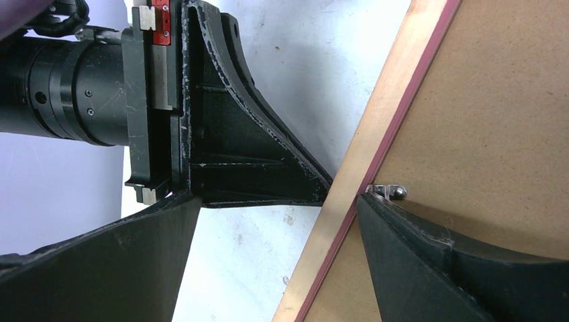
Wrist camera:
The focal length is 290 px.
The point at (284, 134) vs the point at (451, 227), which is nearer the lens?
The point at (451, 227).
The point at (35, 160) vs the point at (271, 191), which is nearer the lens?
The point at (271, 191).
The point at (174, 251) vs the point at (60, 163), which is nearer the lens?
The point at (174, 251).
